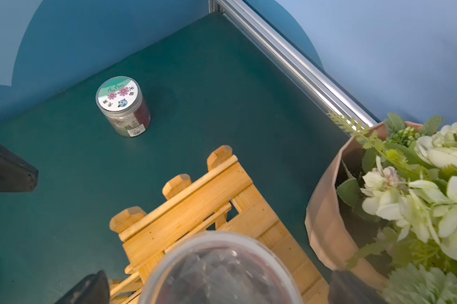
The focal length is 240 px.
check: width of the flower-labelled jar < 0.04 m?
No
